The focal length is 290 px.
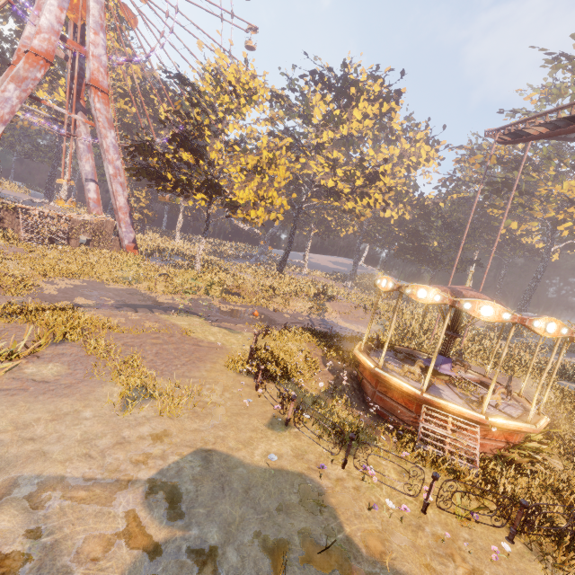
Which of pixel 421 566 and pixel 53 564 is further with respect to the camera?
pixel 421 566

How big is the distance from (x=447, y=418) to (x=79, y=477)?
11.0 metres

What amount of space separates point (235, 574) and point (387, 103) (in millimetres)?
46379

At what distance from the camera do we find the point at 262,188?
28641 millimetres

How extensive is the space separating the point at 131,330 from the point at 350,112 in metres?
39.3

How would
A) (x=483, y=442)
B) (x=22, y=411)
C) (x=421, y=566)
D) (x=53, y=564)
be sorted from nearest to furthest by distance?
(x=53, y=564) → (x=421, y=566) → (x=22, y=411) → (x=483, y=442)

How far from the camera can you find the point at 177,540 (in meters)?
4.82

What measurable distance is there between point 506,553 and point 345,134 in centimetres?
4383

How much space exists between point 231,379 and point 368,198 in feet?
103

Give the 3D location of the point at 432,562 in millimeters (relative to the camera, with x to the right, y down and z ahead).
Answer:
(2833, 5376, 5613)

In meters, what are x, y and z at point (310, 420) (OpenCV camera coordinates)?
(0.70, 4.08, 8.78)

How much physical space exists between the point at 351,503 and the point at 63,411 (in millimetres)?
7171

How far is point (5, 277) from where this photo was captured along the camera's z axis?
15.1 m

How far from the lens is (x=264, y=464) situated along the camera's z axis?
702 cm

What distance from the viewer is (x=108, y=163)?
2836 centimetres

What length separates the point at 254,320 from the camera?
71.9 feet

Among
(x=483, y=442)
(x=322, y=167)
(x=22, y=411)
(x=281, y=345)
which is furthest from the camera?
(x=322, y=167)

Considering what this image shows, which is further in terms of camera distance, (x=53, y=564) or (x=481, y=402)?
(x=481, y=402)

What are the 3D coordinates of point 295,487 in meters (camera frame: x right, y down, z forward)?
(0.17, 4.57, 6.57)

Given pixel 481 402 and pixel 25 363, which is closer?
pixel 25 363

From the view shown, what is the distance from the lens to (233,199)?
25.9 m

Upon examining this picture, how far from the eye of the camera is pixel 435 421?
10.0 meters

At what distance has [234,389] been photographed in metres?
10.1
